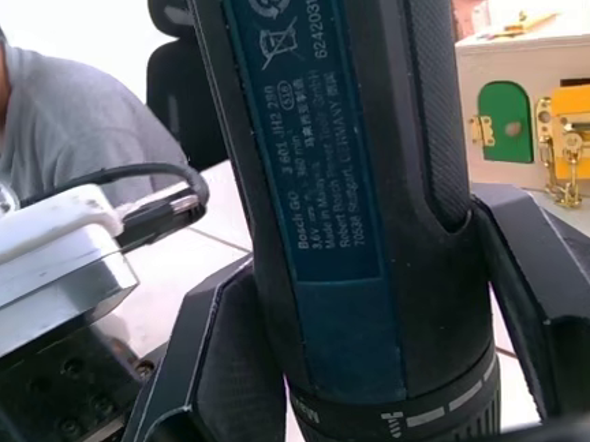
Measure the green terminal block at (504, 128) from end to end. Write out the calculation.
Actual size ≈ 6.5 cm
Opposite edges: (502, 83), (507, 162)
Size in the image = sqrt((507 - 502)^2 + (162 - 83)^2) = 79 px
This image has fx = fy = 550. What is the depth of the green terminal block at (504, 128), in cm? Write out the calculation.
Depth = focal length * actual size / size in the image = 550 * 6.5 / 79 = 45.3 cm
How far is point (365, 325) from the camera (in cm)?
7.3
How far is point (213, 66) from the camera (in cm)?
6.6
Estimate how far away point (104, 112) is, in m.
0.829
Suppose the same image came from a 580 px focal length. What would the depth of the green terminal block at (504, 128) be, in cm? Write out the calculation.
Depth = focal length * actual size / size in the image = 580 * 6.5 / 79 = 47.7 cm
